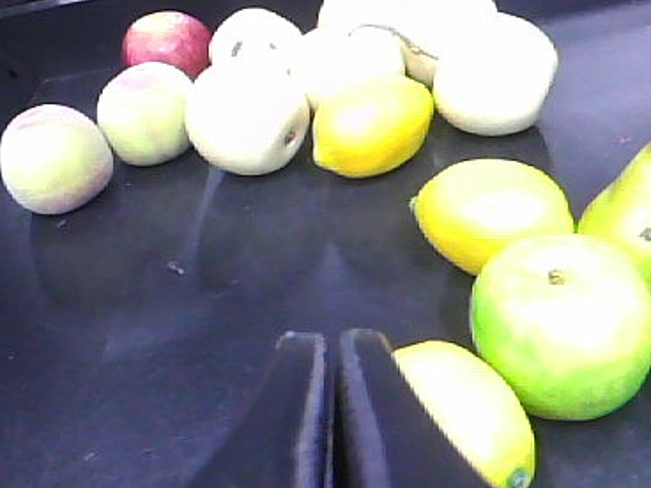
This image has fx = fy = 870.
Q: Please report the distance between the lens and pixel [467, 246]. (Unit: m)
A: Looks like 0.46 metres.
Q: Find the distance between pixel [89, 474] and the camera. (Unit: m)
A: Depth: 0.44 metres.
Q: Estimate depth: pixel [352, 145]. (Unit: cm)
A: I'd estimate 56 centimetres.
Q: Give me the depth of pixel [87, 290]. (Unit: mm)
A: It's about 558 millimetres away.
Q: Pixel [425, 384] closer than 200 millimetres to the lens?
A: No.
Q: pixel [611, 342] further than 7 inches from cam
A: Yes.
